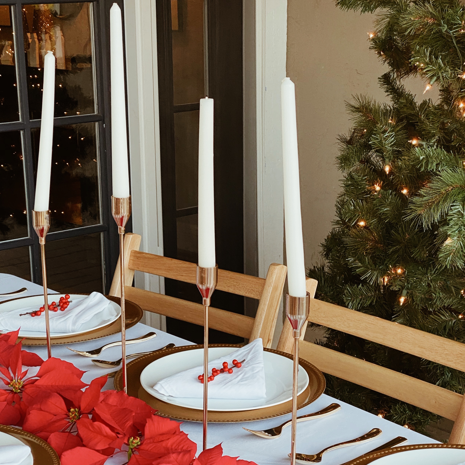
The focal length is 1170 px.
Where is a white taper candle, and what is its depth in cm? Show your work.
Pixel: (292, 193)
Endpoints: (286, 77), (296, 295)
Apparent size = sqrt((296 - 286)^2 + (295 - 77)^2) = 218 px
True size ≈ 24.2 cm
Distance = focal length * true size / apparent size = 1170 * 24.2 / 218 = 129.9 cm
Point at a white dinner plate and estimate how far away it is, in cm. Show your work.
Pixel: (195, 359)
Endpoints: (140, 376), (307, 383)
Apparent size = sqrt((307 - 140)^2 + (383 - 376)^2) = 167 px
True size ≈ 26.5 cm
Distance = focal length * true size / apparent size = 1170 * 26.5 / 167 = 185.7 cm
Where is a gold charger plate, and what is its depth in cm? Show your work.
Pixel: (214, 414)
Endpoints: (114, 384), (322, 393)
Apparent size = sqrt((322 - 114)^2 + (393 - 384)^2) = 208 px
True size ≈ 31.4 cm
Distance = focal length * true size / apparent size = 1170 * 31.4 / 208 = 176.6 cm
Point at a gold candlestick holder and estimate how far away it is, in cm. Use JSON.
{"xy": [297, 326], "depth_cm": 137.8}
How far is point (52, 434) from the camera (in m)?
1.62
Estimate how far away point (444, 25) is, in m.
2.49
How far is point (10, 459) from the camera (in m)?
1.51
